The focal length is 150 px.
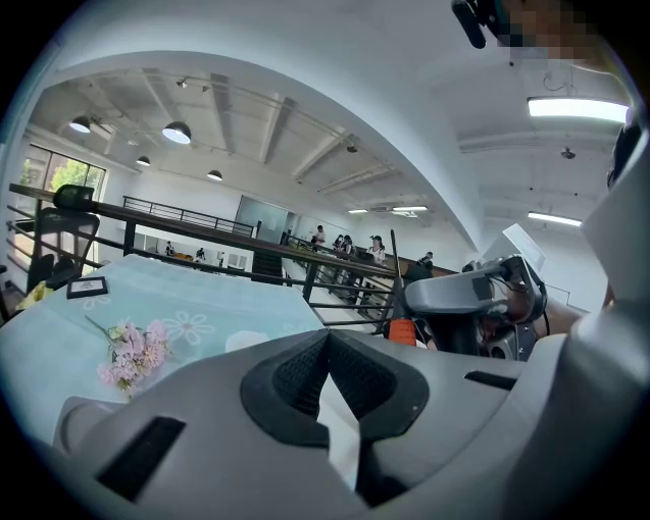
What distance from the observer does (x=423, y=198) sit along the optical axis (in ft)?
13.707

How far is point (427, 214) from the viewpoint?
4712mm

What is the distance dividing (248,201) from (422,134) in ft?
19.343

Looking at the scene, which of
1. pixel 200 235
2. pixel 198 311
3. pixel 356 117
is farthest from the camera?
pixel 356 117

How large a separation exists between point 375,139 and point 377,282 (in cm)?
205.0

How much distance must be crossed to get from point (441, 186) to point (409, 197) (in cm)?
315.1

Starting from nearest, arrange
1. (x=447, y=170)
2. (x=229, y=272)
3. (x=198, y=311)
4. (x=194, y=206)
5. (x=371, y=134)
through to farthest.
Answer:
(x=198, y=311)
(x=229, y=272)
(x=371, y=134)
(x=447, y=170)
(x=194, y=206)

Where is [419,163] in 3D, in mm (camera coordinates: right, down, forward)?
(1125, -1140, 1467)

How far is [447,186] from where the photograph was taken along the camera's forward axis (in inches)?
73.42

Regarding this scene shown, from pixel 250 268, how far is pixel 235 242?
3478mm

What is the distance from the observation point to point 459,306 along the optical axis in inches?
3.86

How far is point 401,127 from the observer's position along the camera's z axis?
4.172 feet

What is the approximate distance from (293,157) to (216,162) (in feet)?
9.383

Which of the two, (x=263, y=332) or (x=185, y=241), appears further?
(x=185, y=241)

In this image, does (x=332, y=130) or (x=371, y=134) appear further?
(x=332, y=130)

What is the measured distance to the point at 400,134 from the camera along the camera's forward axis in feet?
4.170

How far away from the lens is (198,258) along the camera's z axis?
4122 mm

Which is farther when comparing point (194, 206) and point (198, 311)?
point (194, 206)

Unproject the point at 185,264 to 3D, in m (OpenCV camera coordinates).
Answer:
(-0.831, 0.032, 0.732)

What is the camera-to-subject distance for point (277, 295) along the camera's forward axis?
0.794m

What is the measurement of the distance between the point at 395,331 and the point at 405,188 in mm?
5360

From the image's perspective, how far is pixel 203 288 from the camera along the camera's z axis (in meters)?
0.579

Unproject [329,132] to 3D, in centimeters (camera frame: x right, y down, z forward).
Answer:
(8.7, -276.8, 273.8)
